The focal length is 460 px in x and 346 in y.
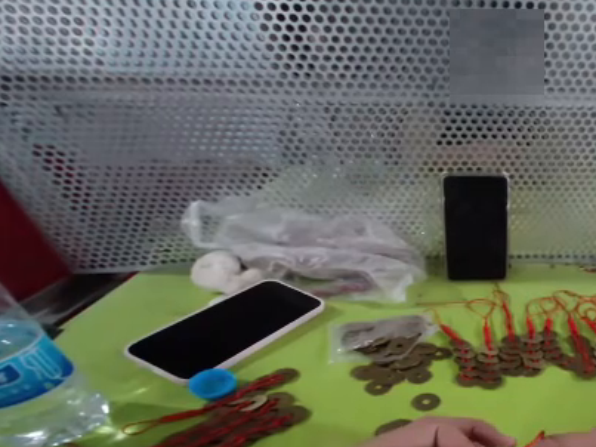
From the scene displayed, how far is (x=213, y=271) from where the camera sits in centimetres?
58.2

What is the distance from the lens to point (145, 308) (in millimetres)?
584

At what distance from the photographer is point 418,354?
1.342ft

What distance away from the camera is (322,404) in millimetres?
371

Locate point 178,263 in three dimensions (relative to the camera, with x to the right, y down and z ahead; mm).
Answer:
(-145, 74, 721)

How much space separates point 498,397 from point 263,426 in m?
0.182

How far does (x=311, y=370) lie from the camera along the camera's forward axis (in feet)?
1.384

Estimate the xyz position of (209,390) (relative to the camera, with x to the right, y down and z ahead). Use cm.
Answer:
(-7.4, 18.0, 41.9)

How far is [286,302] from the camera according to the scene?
24.02 inches

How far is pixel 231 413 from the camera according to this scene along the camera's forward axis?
38.5cm

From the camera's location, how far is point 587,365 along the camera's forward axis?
0.337m

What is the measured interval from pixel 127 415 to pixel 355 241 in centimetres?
30.1

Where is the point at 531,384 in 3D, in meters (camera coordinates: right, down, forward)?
(0.179, 0.172, 0.334)

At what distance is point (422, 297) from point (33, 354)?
322mm

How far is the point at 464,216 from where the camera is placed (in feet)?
1.727

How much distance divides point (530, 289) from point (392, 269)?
165mm
